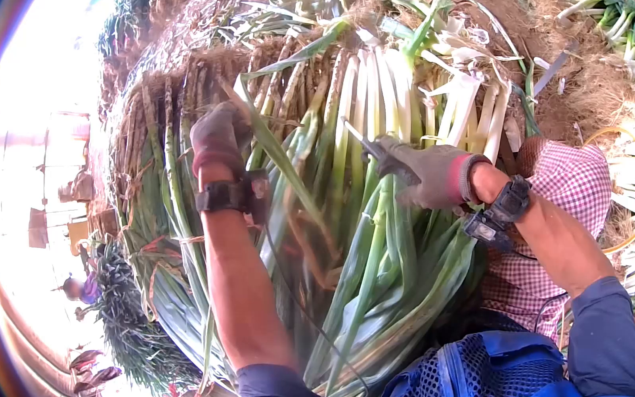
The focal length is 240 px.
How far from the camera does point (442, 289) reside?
0.921 feet

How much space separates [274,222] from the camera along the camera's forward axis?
1.328 ft

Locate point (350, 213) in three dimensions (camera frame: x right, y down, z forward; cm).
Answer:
(6.5, 2.9, 47.4)

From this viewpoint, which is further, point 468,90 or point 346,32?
point 346,32

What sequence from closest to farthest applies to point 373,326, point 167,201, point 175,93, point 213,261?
point 213,261, point 373,326, point 167,201, point 175,93

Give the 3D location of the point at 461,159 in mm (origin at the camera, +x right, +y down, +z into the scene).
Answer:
(163, -46, 241)

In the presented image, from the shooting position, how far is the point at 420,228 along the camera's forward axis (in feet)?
1.194

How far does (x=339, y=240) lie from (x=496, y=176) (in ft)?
1.038

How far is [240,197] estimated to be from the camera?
0.286 metres

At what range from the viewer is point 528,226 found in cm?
19.2

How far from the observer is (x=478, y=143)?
0.378 meters

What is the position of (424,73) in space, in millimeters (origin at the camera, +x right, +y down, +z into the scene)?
(217, -266, 425)

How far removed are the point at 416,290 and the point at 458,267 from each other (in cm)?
7.2

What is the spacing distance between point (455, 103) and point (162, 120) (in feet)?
2.432

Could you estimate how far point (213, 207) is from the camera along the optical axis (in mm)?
261

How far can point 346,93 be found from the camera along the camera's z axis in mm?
494

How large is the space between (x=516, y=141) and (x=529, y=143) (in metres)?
0.204

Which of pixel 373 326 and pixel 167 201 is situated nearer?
pixel 373 326

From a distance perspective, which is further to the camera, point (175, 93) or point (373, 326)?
point (175, 93)

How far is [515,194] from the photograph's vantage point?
0.193 m

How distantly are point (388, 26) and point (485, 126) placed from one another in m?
0.319

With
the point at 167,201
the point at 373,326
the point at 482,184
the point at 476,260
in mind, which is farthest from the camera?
the point at 167,201

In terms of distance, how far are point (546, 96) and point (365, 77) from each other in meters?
0.655
